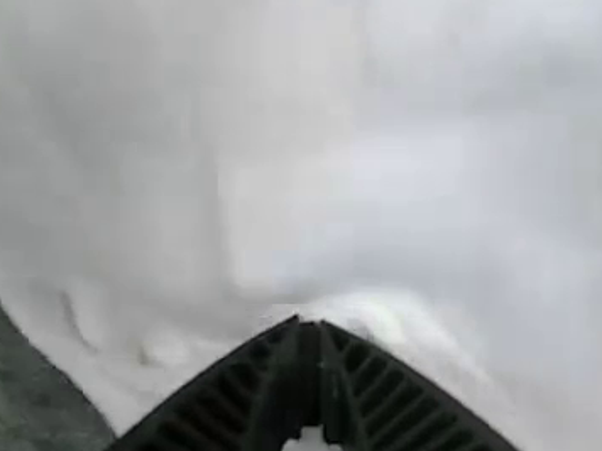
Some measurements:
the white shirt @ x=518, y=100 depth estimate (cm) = 10.5
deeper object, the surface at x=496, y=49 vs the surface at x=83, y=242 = surface at x=83, y=242
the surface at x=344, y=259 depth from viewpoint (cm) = 11.8
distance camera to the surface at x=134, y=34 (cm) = 10.9
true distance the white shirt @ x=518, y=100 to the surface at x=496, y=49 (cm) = 0.9
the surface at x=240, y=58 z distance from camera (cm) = 10.9
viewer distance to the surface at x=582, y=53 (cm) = 10.0
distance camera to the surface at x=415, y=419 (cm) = 10.2
